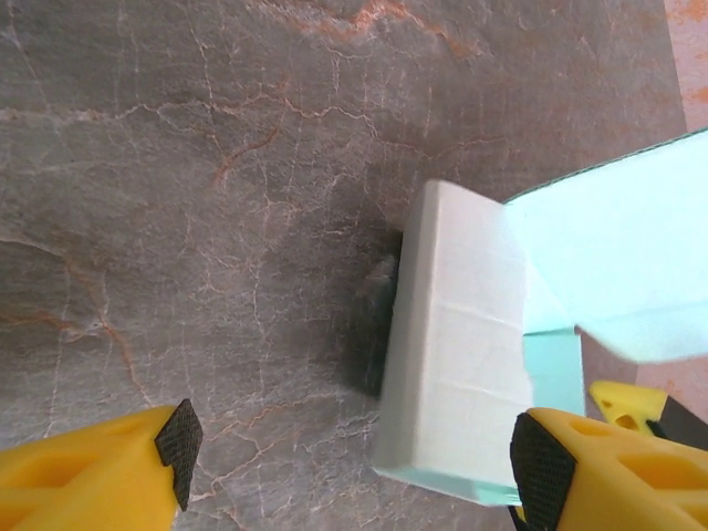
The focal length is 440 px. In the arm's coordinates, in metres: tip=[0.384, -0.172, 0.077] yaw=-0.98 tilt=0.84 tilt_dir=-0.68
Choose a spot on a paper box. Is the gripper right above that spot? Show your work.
Paper box: at (527, 282)
Spot straight below the gripper: (205, 345)
Offset right in the picture: about 0.101 m
Offset up in the picture: about 0.011 m
Picture right, in the arm's axes = (cos(yaw), sin(yaw)) = (cos(-0.98), sin(-0.98)) = (0.557, -0.830)
Picture up, in the arm's axes = (-sin(yaw), cos(yaw)) = (0.830, 0.557)
Move = offset right * picture right + offset up * picture up = 0.101 * (0.557, -0.830) + 0.011 * (0.830, 0.557) = (0.065, -0.078) m
Goal = tip + move = (0.384, -0.172) + (0.065, -0.078) = (0.449, -0.250) m
Length of the move = sqrt(0.065^2 + (-0.078)^2) = 0.102 m
Lined up (within 0.02 m)? 0.102 >= 0.02, so no
